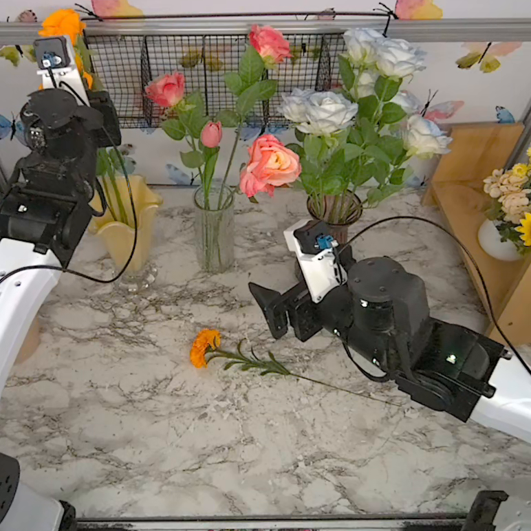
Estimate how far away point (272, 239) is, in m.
1.139
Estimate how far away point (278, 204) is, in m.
1.204
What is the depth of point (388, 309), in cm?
50.3
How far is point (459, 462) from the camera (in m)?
0.842
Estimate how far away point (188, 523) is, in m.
0.788
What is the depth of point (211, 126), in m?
0.867
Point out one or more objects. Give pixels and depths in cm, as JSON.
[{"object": "white rose", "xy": [319, 112], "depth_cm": 76.2}, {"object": "pink rose pile top", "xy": [272, 165], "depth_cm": 66.6}, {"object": "white rose", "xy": [309, 110], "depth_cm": 76.2}, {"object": "pink rose lower small", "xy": [211, 133], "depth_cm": 87.2}, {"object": "clear ribbed glass vase", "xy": [214, 203], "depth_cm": 99.3}, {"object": "sunflower bouquet in white vase", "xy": [516, 216], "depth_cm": 89.4}]
